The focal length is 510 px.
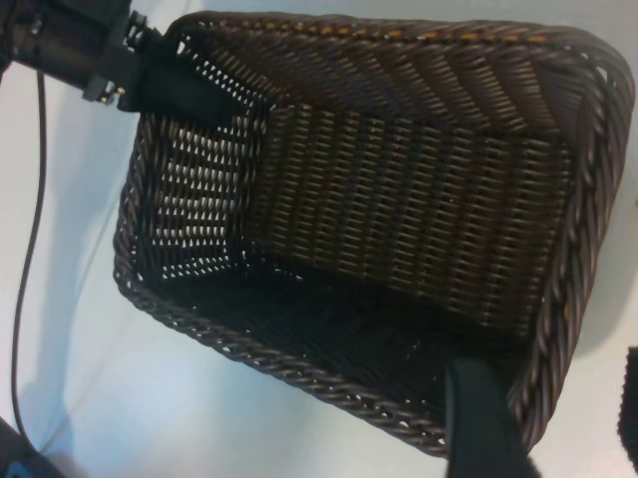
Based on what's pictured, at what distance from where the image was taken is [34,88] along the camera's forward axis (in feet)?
2.231

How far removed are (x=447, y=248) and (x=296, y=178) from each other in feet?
0.451

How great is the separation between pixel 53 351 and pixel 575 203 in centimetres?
55.3

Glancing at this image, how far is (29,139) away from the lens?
0.670 m

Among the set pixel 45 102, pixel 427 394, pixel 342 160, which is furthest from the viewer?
pixel 45 102

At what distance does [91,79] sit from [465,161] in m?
0.244

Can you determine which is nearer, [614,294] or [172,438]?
[614,294]

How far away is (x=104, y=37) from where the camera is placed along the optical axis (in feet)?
1.028

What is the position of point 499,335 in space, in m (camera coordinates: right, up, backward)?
(0.108, -0.066, -0.315)

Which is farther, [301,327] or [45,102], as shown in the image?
[45,102]

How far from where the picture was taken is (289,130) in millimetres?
422

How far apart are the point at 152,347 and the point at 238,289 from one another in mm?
151

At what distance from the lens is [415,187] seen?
357 millimetres

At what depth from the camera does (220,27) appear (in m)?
0.325

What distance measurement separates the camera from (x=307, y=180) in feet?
1.335

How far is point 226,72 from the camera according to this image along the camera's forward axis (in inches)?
14.99

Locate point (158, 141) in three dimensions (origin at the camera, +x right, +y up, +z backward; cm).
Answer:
(-11.8, 6.2, -37.0)

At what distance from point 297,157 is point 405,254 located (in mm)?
124

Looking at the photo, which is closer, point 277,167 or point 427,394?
point 427,394

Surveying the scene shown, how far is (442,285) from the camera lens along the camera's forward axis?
13.31 inches

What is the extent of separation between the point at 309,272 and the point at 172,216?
0.374 ft

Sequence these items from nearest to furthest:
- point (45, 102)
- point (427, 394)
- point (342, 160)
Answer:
point (427, 394), point (342, 160), point (45, 102)

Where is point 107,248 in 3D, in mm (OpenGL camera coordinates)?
(-230, -22, -551)
